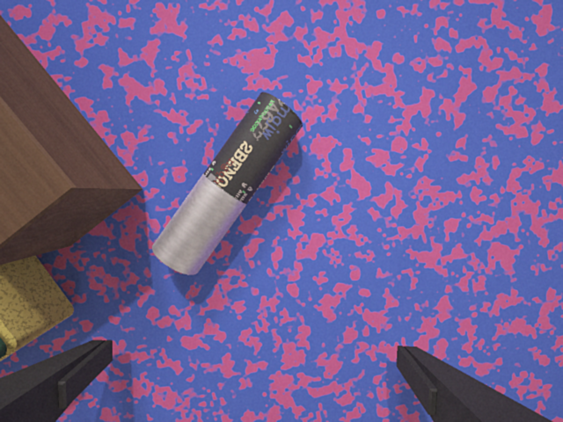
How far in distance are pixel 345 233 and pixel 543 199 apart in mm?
80

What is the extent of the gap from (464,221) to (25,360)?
182 mm

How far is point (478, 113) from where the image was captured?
0.108 m

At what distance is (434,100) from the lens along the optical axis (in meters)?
0.107

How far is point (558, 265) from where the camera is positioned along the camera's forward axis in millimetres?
113

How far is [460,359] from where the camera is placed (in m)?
0.115

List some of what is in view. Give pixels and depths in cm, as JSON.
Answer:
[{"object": "battery", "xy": [227, 185], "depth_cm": 8.9}]

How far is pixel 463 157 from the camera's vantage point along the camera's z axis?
0.109 metres

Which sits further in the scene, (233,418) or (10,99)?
(233,418)

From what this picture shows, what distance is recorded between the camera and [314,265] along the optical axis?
111mm

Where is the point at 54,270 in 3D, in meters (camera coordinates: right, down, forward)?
(-0.088, 0.023, 0.108)

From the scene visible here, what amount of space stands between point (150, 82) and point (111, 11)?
0.028 m

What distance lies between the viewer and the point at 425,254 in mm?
112

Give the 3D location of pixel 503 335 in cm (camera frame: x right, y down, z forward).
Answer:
(9.1, 5.1, 11.5)

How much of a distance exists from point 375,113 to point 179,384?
0.132 m

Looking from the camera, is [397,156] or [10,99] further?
[397,156]

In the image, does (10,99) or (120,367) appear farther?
(120,367)

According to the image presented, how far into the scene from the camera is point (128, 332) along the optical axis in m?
0.110
